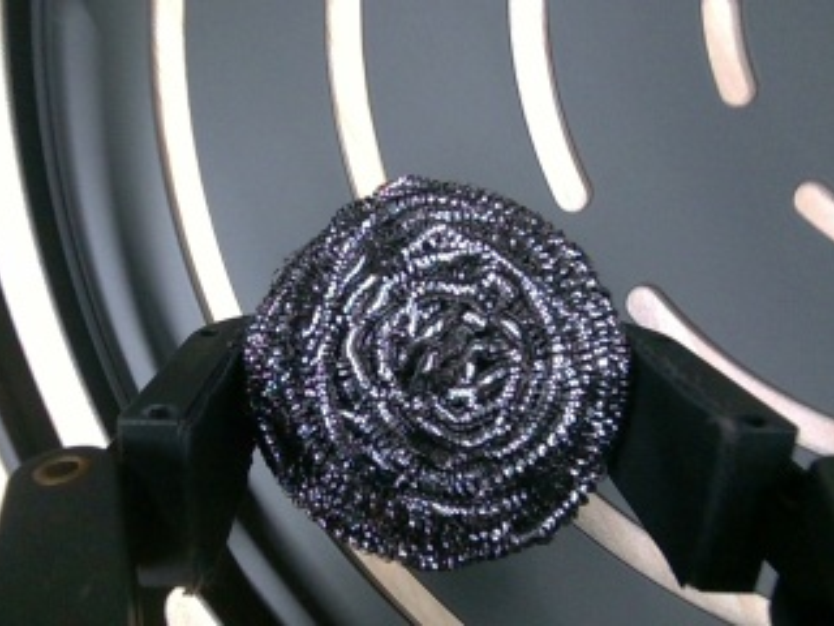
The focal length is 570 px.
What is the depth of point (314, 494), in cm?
8.0
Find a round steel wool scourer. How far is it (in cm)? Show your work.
Pixel: (436, 353)
Opposite edges: (307, 246), (574, 513)
Span in the image = √((574 − 307)² + (513 − 246)²) = 378 px
True span ≈ 5.3 cm
Depth = focal length × true span / span in the image = 570 × 5.3 / 378 = 8.0 cm
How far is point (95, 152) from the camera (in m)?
0.129
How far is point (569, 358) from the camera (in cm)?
7.9
